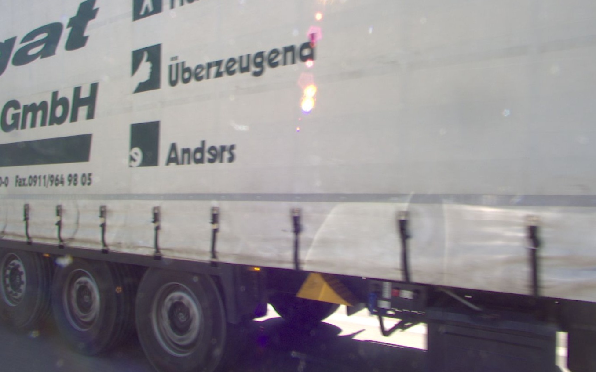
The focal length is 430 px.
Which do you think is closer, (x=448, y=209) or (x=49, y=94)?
(x=448, y=209)

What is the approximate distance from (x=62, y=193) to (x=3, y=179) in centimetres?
112

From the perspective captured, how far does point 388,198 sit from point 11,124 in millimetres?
4407

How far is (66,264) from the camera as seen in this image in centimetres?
431

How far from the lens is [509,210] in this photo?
93.6 inches

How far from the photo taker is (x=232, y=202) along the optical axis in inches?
125

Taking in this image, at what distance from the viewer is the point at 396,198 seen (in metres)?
2.44

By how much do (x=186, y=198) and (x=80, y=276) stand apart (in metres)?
1.95

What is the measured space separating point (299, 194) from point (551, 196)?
4.47 feet

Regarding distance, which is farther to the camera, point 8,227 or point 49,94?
point 8,227

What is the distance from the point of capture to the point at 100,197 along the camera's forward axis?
3.91 meters

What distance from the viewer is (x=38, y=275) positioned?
4.59 m

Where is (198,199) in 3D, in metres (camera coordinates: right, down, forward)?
(-0.76, 0.10, 3.26)

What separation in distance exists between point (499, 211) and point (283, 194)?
128 centimetres

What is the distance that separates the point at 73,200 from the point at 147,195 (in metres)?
1.20

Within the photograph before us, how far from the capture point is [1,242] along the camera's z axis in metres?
5.97

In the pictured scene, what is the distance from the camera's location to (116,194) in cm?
377

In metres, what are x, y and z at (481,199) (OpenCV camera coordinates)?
(0.93, 0.07, 2.24)

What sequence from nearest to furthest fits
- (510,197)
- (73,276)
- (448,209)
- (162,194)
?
(510,197)
(448,209)
(162,194)
(73,276)

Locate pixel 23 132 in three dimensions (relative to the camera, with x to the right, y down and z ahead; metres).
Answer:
(-3.00, -0.56, 4.61)

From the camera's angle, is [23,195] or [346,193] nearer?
[346,193]

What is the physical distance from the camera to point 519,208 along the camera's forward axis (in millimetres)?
2273

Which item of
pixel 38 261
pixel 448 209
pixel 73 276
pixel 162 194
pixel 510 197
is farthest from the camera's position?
pixel 38 261
